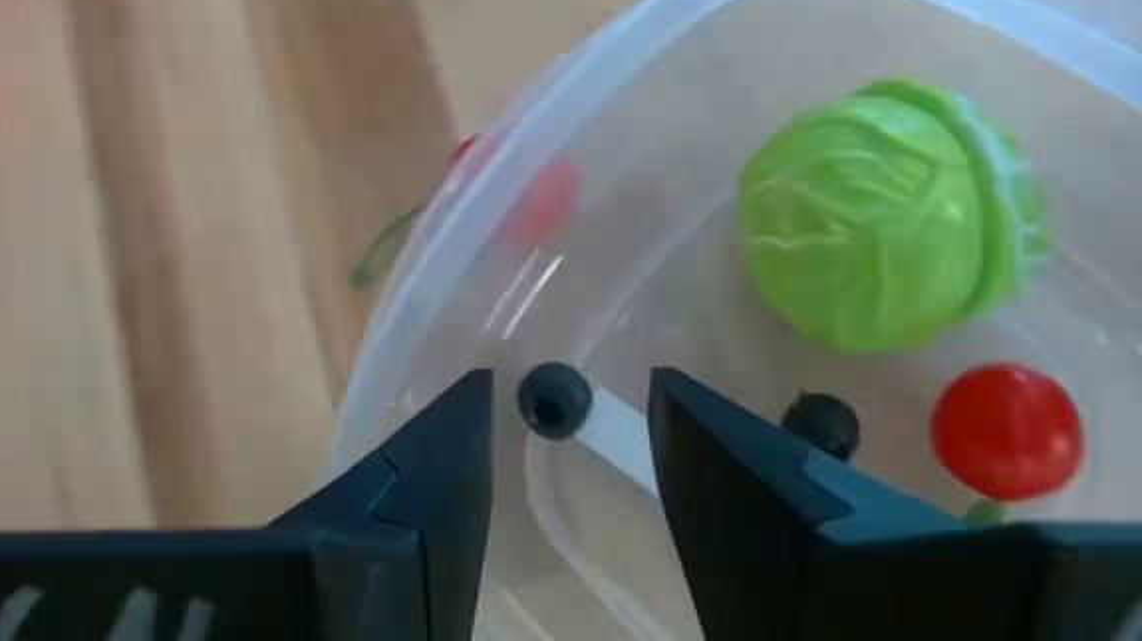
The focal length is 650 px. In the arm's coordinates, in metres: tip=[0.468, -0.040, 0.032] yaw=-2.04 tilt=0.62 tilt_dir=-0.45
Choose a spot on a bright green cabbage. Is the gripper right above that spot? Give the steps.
Bright green cabbage: pixel (888, 215)
Spot straight below the gripper: (566, 411)
Error right in the picture: about 0.057 m
Error up in the picture: about 0.032 m
Picture right, in the arm's axes = (cos(yaw), sin(yaw)) = (cos(-2.04), sin(-2.04)) = (-0.452, -0.892)
Picture up, in the arm's axes = (-sin(yaw), cos(yaw)) = (0.892, -0.452)
Move = error right * picture right + error up * picture up = 0.057 * (-0.452, -0.892) + 0.032 * (0.892, -0.452) = (0.003, -0.065) m
New position = tip + move = (0.468, -0.040) + (0.003, -0.065) = (0.471, -0.105) m
Distance to move = sqrt(0.003^2 + (-0.065)^2) = 0.065 m
Lined up (within 0.02 m)? 0.065 >= 0.02, so no
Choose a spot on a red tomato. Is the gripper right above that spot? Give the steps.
Red tomato: pixel (1009, 429)
Spot straight below the gripper: (566, 411)
Error right in the picture: about 0.085 m
Error up in the picture: about -0.005 m
Picture right, in the arm's axes = (cos(yaw), sin(yaw)) = (cos(-2.04), sin(-2.04)) = (-0.452, -0.892)
Picture up, in the arm's axes = (-sin(yaw), cos(yaw)) = (0.892, -0.452)
Move = error right * picture right + error up * picture up = 0.085 * (-0.452, -0.892) + (-0.005) * (0.892, -0.452) = (-0.043, -0.074) m
New position = tip + move = (0.468, -0.040) + (-0.043, -0.074) = (0.425, -0.114) m
Distance to move = sqrt((-0.043)^2 + (-0.074)^2) = 0.086 m
Lined up (within 0.02 m)? 0.086 >= 0.02, so no
